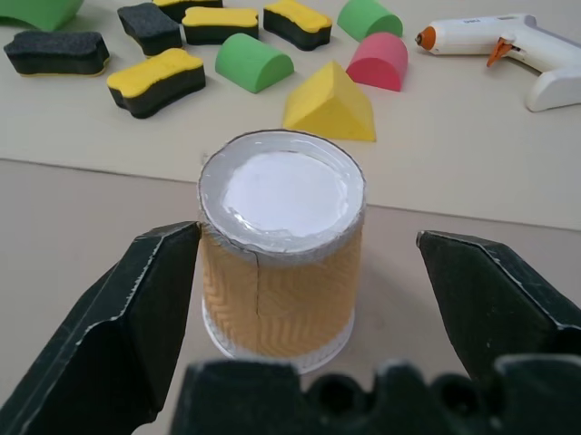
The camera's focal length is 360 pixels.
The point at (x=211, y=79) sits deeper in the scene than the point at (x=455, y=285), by 235 millimetres.
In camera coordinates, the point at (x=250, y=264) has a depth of 95 millimetres.
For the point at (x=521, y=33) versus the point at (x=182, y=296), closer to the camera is the point at (x=182, y=296).
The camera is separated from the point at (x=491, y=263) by 71 millimetres.
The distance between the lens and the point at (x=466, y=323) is 79 millimetres.
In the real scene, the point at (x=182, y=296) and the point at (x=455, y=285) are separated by 63 millimetres, point to point.
